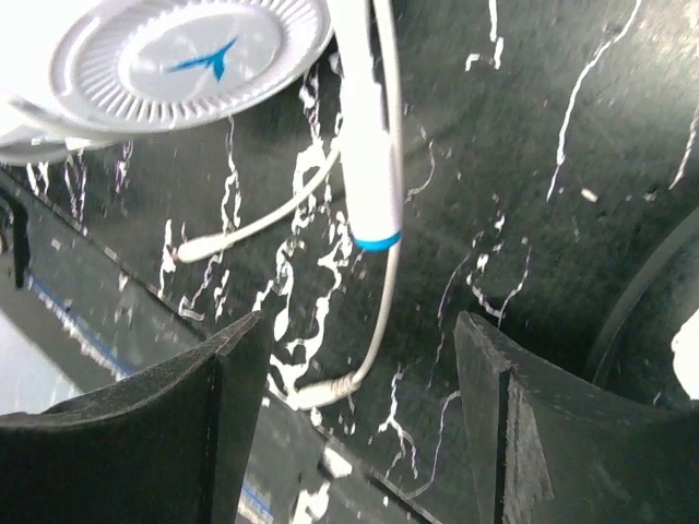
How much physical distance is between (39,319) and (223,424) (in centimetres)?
32.9

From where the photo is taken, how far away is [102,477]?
61 millimetres

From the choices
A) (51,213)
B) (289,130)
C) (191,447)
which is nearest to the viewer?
(191,447)

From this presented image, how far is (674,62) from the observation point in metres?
0.104

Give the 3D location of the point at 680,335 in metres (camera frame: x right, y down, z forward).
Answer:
(0.085, 0.019, 0.114)

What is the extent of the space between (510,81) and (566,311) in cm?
6.6

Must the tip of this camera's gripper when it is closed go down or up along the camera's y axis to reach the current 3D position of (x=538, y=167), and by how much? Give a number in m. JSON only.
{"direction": "up", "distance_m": 0.045}

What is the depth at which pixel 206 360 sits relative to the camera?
0.101 meters

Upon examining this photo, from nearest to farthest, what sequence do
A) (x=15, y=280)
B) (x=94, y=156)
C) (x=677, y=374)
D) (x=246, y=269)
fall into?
(x=677, y=374)
(x=246, y=269)
(x=94, y=156)
(x=15, y=280)

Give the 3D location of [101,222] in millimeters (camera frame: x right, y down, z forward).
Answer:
(-139, -22, 277)

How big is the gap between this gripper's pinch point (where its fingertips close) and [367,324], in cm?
2.8

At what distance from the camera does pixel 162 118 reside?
137mm

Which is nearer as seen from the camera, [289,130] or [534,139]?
[534,139]

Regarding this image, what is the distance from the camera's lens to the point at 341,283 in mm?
180

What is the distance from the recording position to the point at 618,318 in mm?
122

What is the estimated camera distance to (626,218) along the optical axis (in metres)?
0.116

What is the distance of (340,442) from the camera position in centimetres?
20.0

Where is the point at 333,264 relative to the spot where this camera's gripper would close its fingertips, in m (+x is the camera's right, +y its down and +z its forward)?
(-0.010, -0.018, 0.031)

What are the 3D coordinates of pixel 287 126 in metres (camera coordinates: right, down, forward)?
(-0.023, -0.051, 0.179)

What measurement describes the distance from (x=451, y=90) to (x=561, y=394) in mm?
94

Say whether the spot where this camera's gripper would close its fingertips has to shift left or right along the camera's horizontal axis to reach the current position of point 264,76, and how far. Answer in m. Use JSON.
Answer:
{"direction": "left", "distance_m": 0.028}

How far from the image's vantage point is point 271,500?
0.789 feet

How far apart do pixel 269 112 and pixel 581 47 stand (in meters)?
0.112

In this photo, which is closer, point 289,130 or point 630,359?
point 630,359

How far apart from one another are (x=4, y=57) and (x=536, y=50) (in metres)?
0.124

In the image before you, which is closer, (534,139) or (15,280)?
(534,139)

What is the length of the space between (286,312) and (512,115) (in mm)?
120
